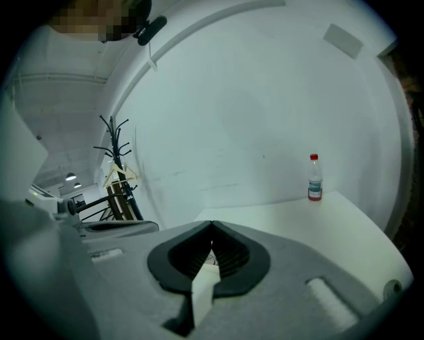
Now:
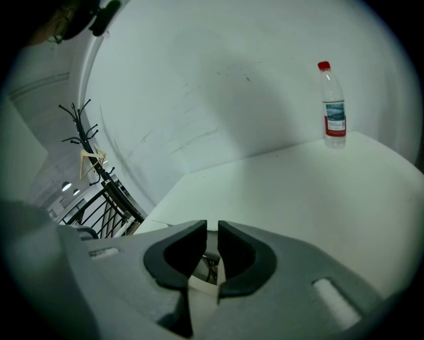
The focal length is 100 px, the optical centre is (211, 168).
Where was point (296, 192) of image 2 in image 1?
[281, 232]
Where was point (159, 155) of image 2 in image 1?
[186, 189]
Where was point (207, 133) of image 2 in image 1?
[230, 184]
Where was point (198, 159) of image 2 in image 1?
[219, 200]
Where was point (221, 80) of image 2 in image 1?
[247, 152]
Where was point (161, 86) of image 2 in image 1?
[202, 142]
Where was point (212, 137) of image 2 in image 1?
[233, 187]
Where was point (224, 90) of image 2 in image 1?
[247, 159]
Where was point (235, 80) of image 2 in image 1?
[256, 154]
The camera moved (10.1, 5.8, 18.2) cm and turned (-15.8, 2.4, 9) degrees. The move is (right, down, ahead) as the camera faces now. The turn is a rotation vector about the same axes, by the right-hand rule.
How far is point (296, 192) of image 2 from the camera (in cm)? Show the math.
In image 1: (281, 232)
Lens distortion: too large to triangulate
Estimated depth ≈ 16.3 cm
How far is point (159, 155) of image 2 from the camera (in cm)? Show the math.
In image 1: (186, 189)
Lens distortion: too large to triangulate
Estimated depth ≈ 54.2 cm
